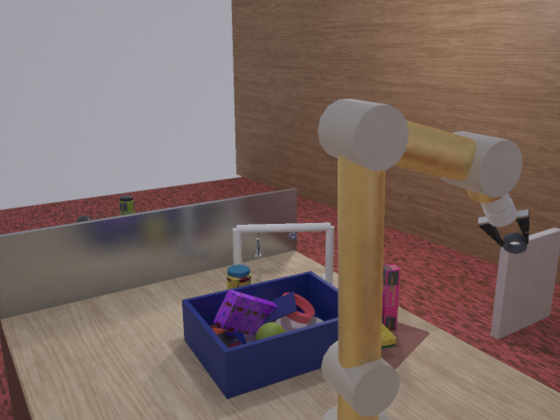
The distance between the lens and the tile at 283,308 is 5ft.
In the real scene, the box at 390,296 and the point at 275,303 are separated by 1ft, point to point.
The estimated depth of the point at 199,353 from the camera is 5ft.
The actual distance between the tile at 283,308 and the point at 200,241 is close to 2ft.
